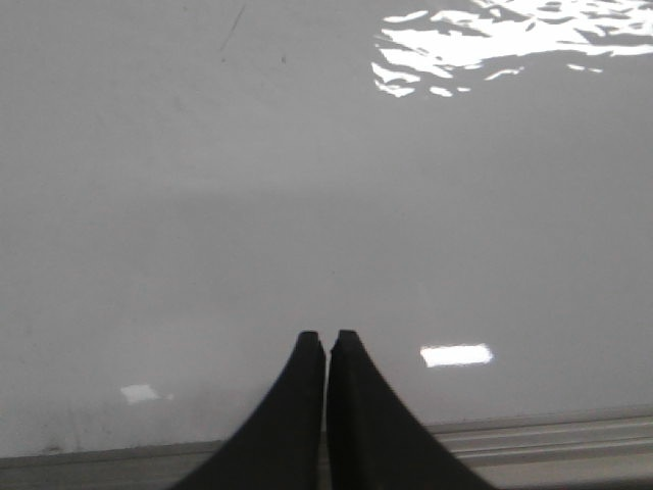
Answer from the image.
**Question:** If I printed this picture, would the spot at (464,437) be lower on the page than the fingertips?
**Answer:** Yes.

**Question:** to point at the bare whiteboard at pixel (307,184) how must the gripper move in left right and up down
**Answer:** Move the gripper 0.2 inches to the left and 1.1 inches up.

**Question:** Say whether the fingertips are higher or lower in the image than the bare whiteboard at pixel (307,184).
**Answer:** The fingertips are lower in the image.

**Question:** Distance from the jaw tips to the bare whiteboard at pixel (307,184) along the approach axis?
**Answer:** 2.3 inches ahead.

